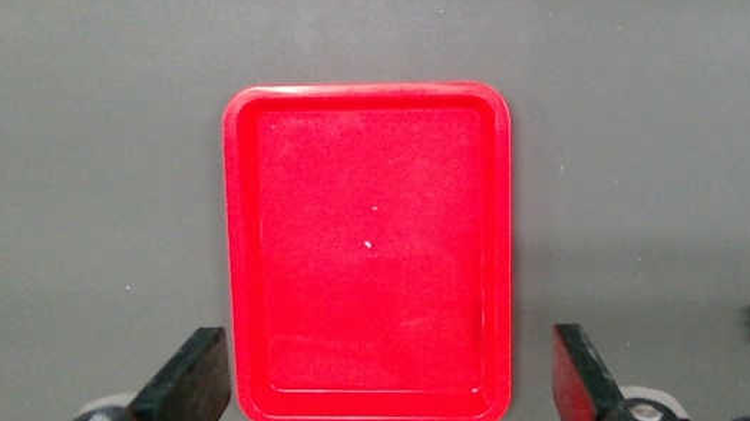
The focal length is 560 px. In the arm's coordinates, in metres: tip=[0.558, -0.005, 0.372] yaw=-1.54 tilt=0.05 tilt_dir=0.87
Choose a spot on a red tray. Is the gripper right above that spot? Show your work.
Red tray: pixel (367, 189)
Spot straight below the gripper: (433, 195)
Error right in the image ≈ -0.064 m
Error up in the image ≈ 0.007 m
Image right, in the arm's axes = (cos(yaw), sin(yaw)) = (cos(-1.54), sin(-1.54)) = (0.031, -1.000)
Image up, in the arm's axes = (-sin(yaw), cos(yaw)) = (1.000, 0.031)
Move = error right × image right + error up × image up = -0.064 × (0.031, -1.000) + 0.007 × (1.000, 0.031) = (0.005, 0.064) m
New position = tip + move = (0.558, -0.005) + (0.005, 0.064) = (0.563, 0.059) m
Distance to move = √(0.005² + 0.064²) = 0.064 m
Lined up (within 0.02 m)? 0.064 ≥ 0.02, so no
